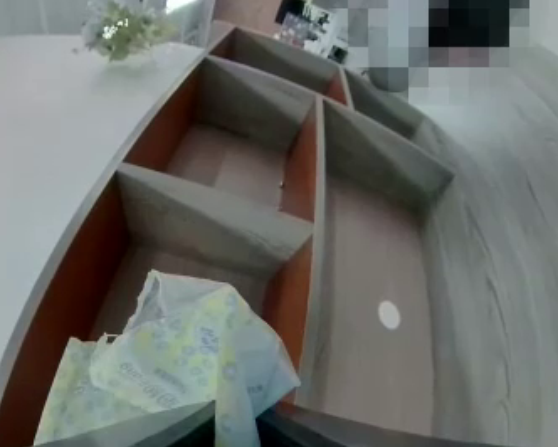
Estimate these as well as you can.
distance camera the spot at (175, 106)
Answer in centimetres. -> 34.5 centimetres
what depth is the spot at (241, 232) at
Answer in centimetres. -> 27.4 centimetres
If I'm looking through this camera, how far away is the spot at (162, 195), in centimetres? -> 23.6 centimetres
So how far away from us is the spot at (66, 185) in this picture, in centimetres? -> 31.2 centimetres
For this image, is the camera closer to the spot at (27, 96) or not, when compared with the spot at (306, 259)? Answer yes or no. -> no
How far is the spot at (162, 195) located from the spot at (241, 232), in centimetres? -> 9.2 centimetres
